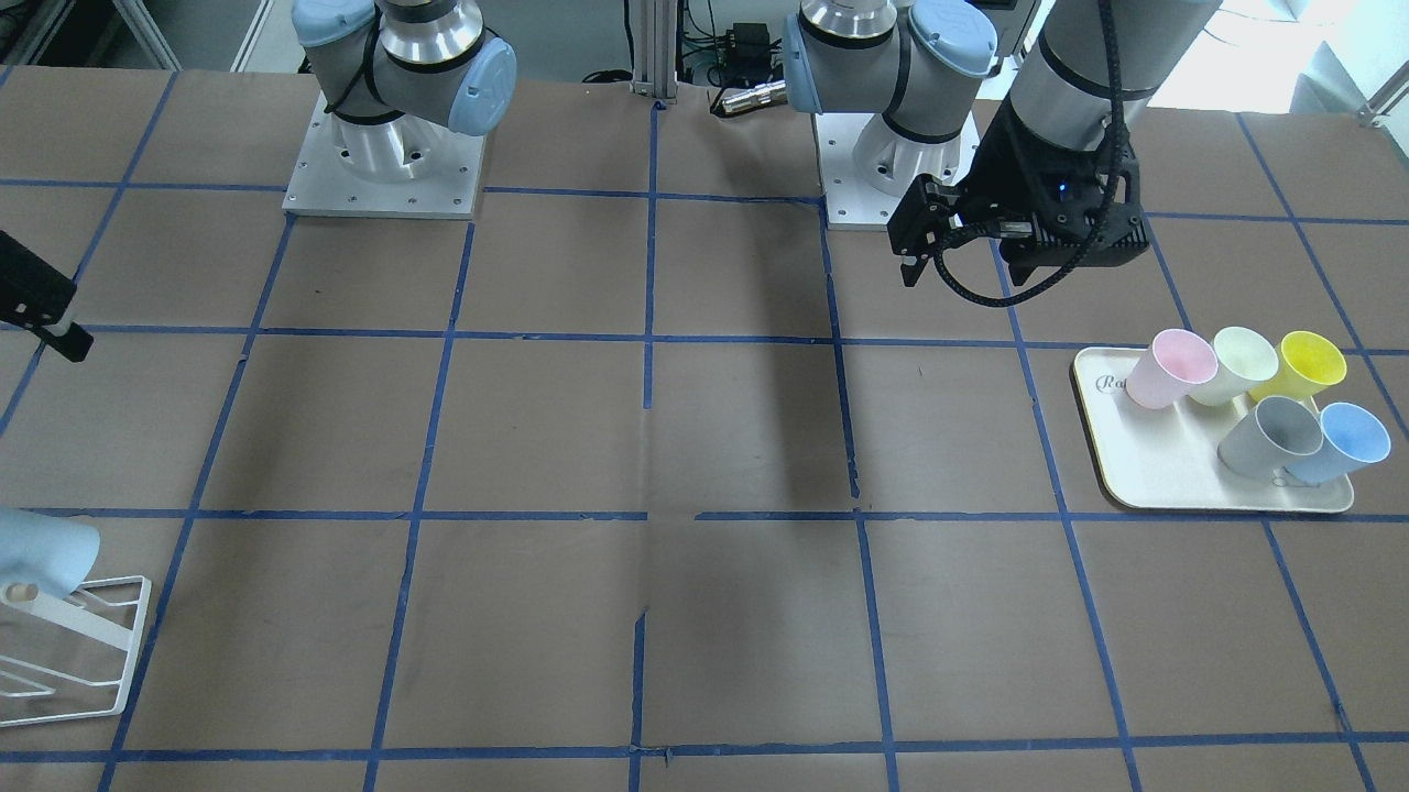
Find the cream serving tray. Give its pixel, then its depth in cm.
(1165, 459), 91.5 cm
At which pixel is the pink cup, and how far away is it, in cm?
(1177, 361), 93.4 cm
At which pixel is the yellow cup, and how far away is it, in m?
(1308, 364), 0.934 m
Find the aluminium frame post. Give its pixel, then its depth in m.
(655, 22), 1.090 m
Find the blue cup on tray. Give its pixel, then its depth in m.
(1353, 439), 0.883 m
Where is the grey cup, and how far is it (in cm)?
(1279, 431), 88.6 cm
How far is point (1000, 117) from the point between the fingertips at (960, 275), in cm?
16.3
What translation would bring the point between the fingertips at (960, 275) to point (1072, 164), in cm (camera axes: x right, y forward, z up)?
1.7, -15.7, 4.2
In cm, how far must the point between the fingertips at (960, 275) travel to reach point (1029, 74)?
19.9
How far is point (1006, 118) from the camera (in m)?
0.478
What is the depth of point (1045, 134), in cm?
45.5
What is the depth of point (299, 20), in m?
0.890
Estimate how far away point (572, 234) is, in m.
1.044
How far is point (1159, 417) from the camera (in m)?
0.942
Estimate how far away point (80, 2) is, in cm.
243.9
